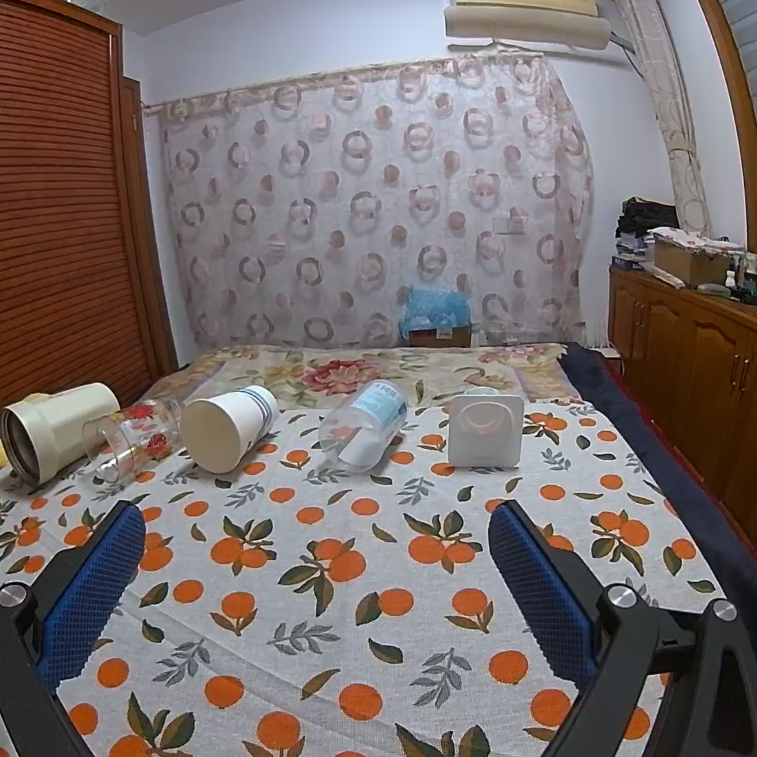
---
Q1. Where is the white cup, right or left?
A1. left

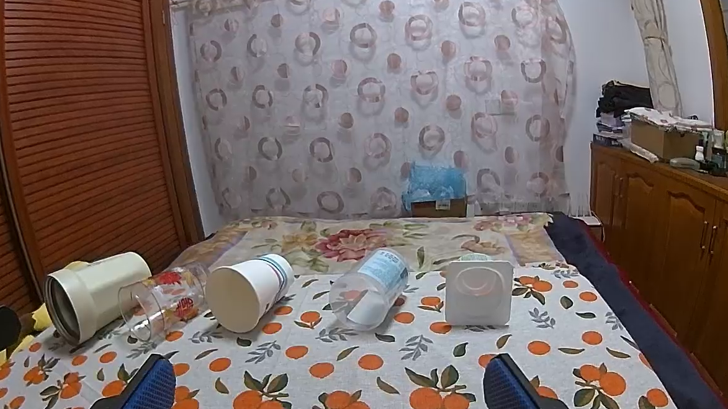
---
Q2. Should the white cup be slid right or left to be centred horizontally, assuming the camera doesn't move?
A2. right

